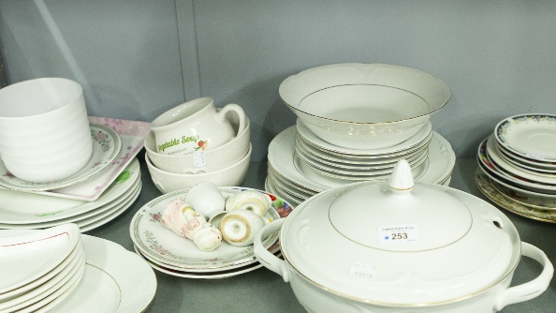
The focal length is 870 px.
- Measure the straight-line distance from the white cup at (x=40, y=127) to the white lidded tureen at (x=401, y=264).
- 483 millimeters
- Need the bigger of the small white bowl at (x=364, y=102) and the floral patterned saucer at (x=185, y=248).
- the small white bowl
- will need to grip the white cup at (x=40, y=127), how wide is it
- 135 millimeters
